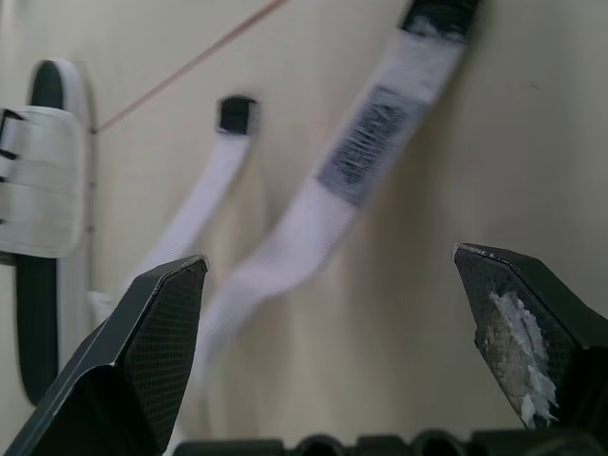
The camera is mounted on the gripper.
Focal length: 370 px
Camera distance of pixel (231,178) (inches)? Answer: About 7.4 inches
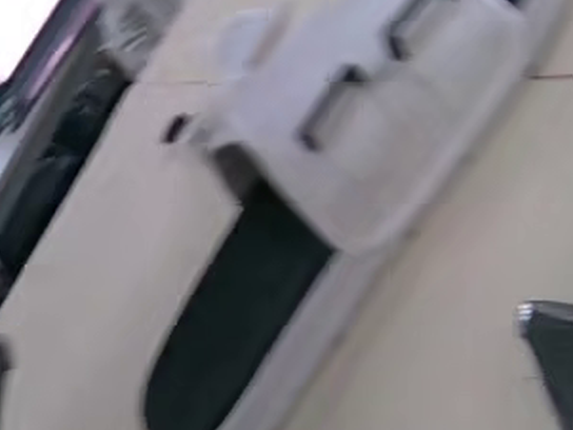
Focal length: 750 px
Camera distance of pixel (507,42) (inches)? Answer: About 11.7 inches
